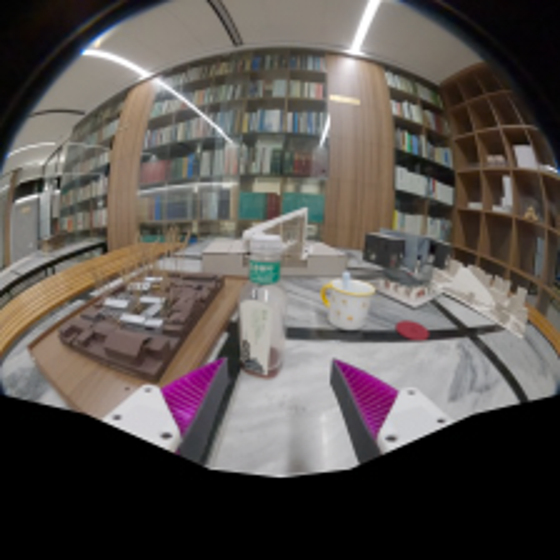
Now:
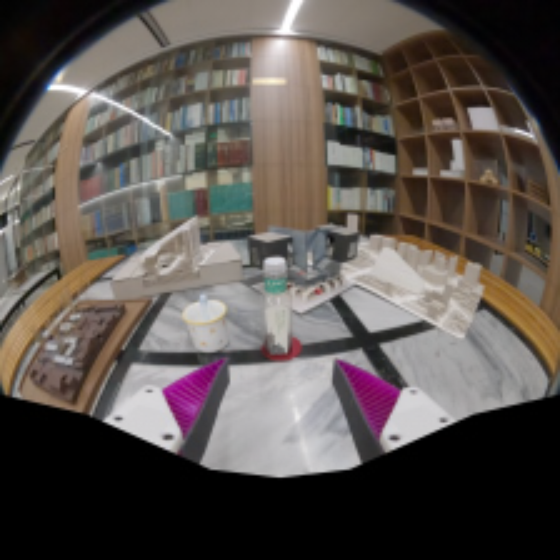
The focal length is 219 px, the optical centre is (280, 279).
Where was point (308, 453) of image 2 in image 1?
[466, 408]
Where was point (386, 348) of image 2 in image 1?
[482, 338]
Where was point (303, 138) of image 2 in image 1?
[375, 160]
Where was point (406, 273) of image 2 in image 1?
[480, 288]
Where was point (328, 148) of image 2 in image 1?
[397, 173]
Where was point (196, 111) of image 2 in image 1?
[274, 116]
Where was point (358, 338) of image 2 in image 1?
[462, 330]
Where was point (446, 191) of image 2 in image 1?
[495, 226]
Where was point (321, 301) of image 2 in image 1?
[424, 301]
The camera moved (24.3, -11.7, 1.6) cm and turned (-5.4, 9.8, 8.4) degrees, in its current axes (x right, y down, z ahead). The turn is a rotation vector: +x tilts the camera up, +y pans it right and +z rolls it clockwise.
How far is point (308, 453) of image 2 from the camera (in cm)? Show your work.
Match in image 1: (466, 408)
Lens distortion: too large to triangulate
Estimated depth ≈ 24.3 cm
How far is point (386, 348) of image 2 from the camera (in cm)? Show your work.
Match in image 1: (482, 338)
Lens distortion: too large to triangulate
Estimated depth ≈ 45.0 cm
